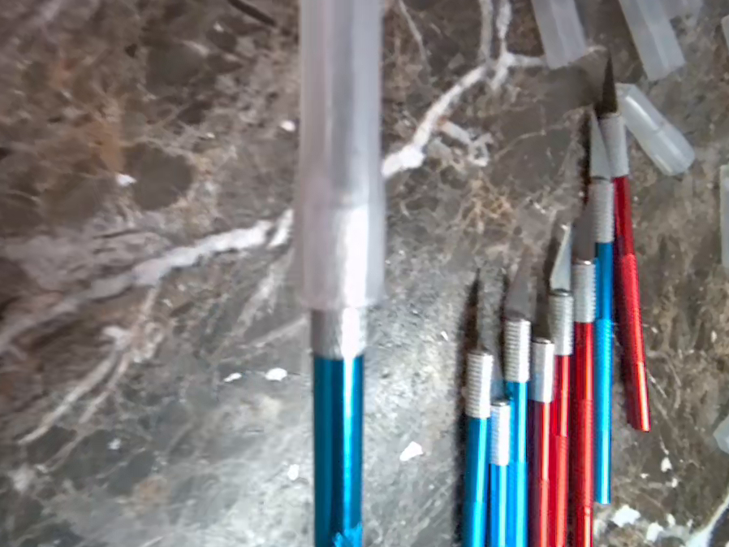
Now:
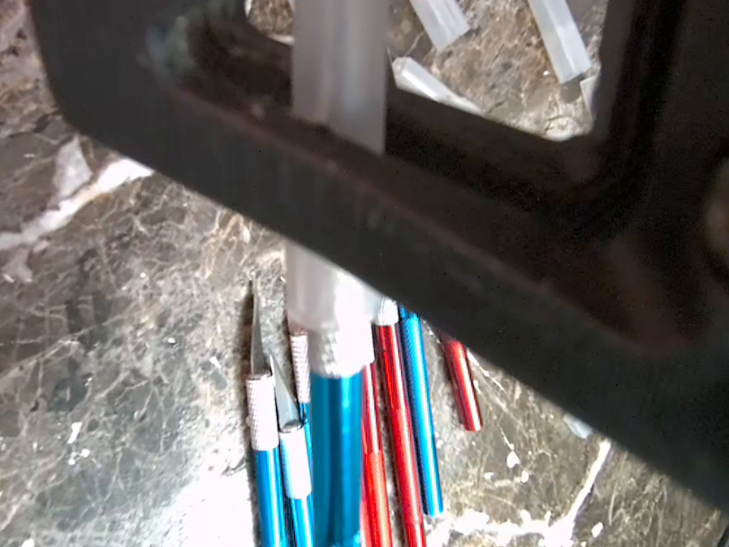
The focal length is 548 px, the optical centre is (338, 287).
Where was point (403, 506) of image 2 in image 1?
[574, 490]
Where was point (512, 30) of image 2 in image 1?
[709, 65]
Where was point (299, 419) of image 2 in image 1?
[506, 396]
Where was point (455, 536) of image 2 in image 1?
[611, 527]
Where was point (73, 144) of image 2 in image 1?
[366, 135]
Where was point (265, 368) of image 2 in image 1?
[482, 347]
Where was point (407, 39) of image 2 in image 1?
[623, 66]
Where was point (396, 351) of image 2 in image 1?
[589, 347]
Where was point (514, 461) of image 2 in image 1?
[667, 466]
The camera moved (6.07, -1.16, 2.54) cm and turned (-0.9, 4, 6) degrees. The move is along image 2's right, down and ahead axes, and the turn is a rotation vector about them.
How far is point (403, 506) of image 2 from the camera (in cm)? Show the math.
In image 1: (574, 490)
Lens distortion: small, but non-square pixels can throw off triangulation
Depth by eye ~ 19.1 cm
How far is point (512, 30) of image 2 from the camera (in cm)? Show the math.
In image 1: (709, 65)
Lens distortion: small, but non-square pixels can throw off triangulation
Depth by eye ~ 20.8 cm
